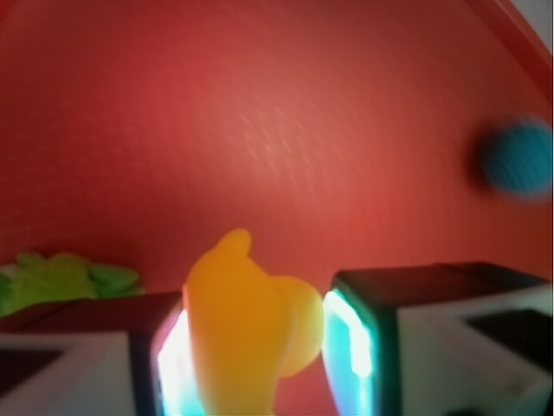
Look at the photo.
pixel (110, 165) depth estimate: 0.123 m
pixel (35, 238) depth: 0.124 m
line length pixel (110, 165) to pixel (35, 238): 0.049 m
